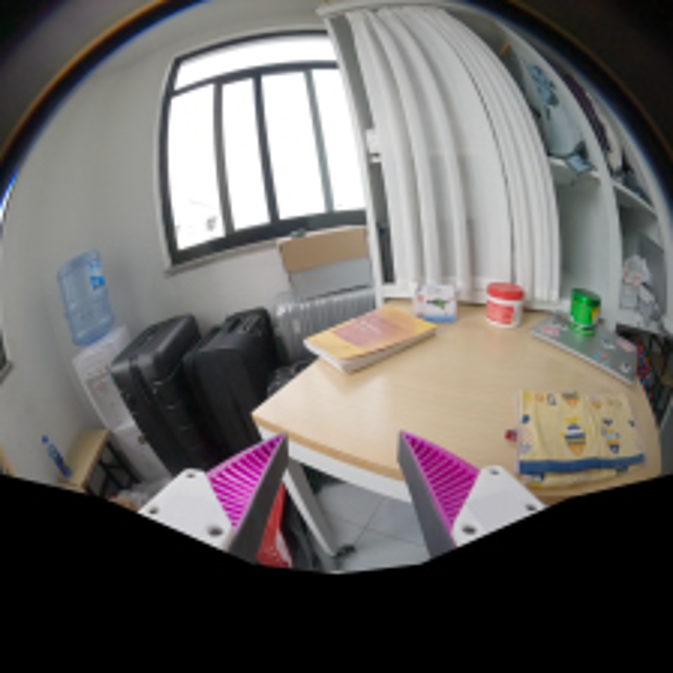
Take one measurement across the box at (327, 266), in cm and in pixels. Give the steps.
Actual size ≈ 21.8 cm
Endpoints: (320, 233), (333, 289)
Apparent size = √((333 − 320)² + (289 − 233)²) = 57 px
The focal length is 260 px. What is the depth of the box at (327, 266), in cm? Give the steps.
Distance = focal length × actual size / apparent size = 260 × 21.8 / 57 = 99.4 cm
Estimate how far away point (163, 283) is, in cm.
103.8
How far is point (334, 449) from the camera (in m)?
0.300
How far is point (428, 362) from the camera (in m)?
0.449
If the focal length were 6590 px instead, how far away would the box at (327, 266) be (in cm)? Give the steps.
Distance = focal length × actual size / apparent size = 6590 × 21.8 / 57 = 2520.4 cm
